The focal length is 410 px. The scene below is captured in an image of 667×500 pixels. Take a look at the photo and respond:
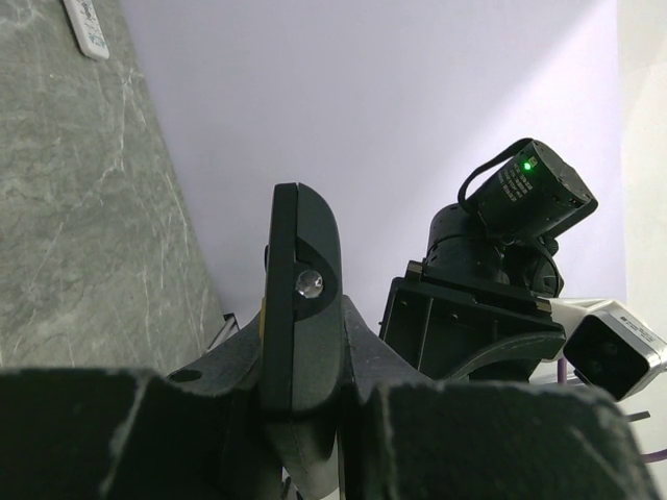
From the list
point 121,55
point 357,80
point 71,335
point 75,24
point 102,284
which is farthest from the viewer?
point 357,80

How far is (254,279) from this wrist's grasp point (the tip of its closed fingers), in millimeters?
718

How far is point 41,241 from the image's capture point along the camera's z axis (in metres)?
0.40

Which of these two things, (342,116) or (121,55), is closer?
(121,55)

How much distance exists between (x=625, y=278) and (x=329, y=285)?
1062mm

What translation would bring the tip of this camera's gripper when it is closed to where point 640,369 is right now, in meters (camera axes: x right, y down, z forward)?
(0.177, 0.047, 0.075)

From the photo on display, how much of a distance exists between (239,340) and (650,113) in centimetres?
103.5

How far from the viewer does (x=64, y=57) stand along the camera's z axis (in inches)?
19.99

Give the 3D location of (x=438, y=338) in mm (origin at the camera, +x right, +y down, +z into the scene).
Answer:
(60, 49, 232)

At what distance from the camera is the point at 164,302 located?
23.86 inches

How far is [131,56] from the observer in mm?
696

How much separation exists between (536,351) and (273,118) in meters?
0.67

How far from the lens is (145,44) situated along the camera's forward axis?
0.75 m

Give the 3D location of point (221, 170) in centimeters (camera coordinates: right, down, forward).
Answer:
(-21.7, -16.1, 79.8)

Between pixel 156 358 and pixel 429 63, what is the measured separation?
685 millimetres

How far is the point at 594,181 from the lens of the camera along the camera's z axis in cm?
82.6

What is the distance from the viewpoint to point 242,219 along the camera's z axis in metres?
0.82

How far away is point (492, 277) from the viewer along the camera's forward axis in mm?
270

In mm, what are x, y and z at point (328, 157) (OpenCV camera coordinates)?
(-7, -184, 795)

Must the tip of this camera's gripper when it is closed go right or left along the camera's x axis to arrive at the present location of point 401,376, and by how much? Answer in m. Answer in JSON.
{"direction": "right", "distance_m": 0.019}

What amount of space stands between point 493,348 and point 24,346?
15.03 inches

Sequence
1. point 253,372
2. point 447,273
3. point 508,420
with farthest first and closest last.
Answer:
point 447,273, point 253,372, point 508,420

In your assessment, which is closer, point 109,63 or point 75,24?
point 75,24

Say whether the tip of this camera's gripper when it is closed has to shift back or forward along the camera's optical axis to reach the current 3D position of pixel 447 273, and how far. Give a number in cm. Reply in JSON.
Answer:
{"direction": "forward", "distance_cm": 10.2}

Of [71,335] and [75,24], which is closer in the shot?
[71,335]

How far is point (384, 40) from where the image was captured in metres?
0.75

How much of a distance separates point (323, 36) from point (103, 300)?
0.59 m
